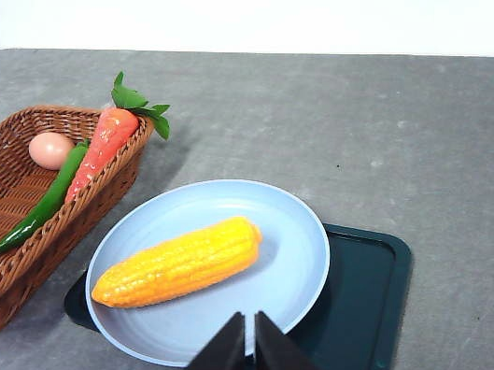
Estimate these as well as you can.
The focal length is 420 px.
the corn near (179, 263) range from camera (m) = 0.318
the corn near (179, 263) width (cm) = 4.4
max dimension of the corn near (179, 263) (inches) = 5.4
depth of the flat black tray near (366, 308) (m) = 0.322
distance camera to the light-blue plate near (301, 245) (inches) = 14.3
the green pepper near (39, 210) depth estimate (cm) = 42.7
